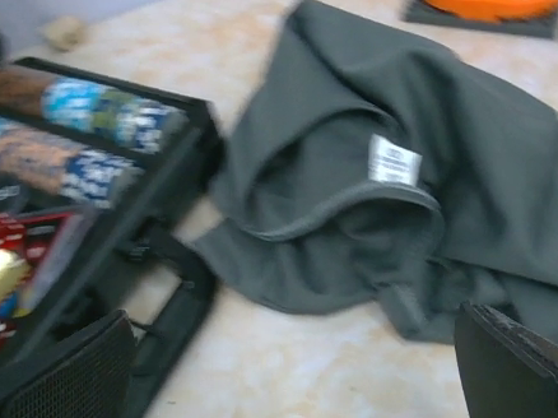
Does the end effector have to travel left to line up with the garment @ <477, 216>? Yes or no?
no
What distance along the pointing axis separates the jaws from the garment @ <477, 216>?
around 12.8cm
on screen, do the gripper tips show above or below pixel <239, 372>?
above
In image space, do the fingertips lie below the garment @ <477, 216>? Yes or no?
yes
